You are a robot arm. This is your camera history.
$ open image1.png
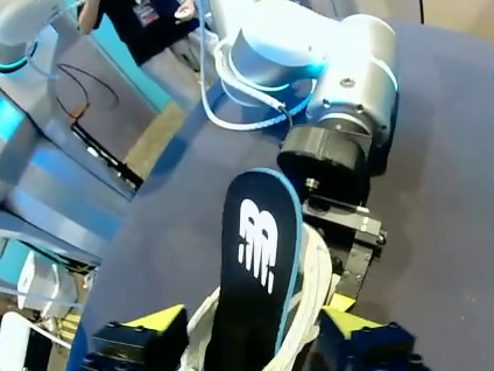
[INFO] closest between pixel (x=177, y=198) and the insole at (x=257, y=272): the insole at (x=257, y=272)
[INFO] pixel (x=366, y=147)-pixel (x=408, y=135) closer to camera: pixel (x=366, y=147)
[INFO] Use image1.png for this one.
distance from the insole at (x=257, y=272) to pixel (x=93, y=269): 116 cm
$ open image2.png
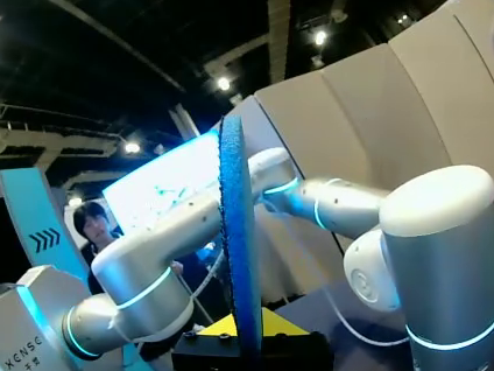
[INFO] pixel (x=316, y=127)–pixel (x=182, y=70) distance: 394 cm
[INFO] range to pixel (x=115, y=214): 166 cm
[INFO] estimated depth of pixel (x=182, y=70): 470 cm
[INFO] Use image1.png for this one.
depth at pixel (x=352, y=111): 22 cm
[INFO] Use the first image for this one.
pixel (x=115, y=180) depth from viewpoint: 78 cm
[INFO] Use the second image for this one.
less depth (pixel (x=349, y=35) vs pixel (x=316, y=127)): pixel (x=316, y=127)
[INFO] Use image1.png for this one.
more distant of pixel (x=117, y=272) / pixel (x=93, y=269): pixel (x=93, y=269)
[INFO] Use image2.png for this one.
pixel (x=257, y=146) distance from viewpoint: 196 cm
